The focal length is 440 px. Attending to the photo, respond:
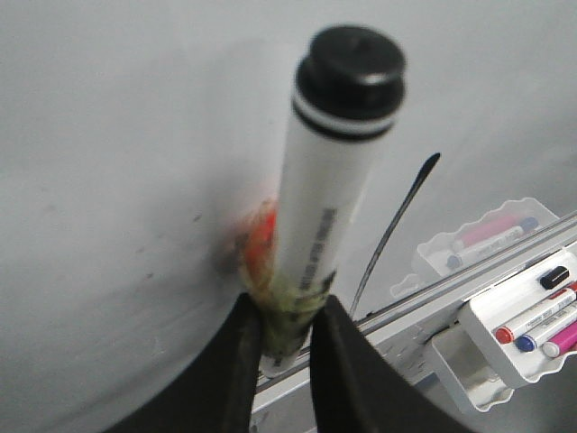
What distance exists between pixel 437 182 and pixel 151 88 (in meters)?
0.119

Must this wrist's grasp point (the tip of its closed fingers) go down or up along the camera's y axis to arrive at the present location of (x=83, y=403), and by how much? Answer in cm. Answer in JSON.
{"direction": "down", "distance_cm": 3.4}

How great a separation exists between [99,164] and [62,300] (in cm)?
4.1

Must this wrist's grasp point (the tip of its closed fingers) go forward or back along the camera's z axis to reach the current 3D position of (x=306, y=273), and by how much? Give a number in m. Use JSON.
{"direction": "back", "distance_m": 0.022}

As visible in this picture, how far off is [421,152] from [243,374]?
0.090 metres

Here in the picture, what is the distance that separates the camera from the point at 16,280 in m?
0.089

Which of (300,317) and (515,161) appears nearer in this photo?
(300,317)

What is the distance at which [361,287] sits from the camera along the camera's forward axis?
20.7 cm

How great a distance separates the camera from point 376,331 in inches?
11.99

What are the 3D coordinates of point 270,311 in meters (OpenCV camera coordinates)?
(-0.004, 0.027, 0.107)

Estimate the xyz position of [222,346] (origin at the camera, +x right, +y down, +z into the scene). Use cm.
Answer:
(-1.3, 2.8, 8.5)

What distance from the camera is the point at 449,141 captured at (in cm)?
14.3

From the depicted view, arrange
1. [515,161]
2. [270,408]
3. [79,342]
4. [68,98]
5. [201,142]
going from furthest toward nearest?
[270,408]
[515,161]
[79,342]
[201,142]
[68,98]

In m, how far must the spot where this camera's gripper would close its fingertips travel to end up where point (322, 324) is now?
0.022

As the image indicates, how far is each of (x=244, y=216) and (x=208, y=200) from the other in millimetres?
15

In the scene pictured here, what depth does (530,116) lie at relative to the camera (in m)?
0.162

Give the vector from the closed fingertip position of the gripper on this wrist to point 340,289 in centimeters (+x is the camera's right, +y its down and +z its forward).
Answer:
(2.3, 0.7, 7.9)

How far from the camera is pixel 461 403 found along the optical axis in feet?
1.617

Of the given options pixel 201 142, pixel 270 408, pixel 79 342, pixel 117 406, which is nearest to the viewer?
pixel 201 142

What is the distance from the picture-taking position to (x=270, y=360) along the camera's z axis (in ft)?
0.399

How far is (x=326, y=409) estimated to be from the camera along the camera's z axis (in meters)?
0.089

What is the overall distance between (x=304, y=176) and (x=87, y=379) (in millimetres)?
106

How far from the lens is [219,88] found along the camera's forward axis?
0.259 ft

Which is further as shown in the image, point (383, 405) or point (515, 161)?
point (515, 161)

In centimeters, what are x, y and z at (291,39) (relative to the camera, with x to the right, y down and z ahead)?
(0.0, -2.8, 7.9)

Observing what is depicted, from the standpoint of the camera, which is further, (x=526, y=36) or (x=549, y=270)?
(x=549, y=270)
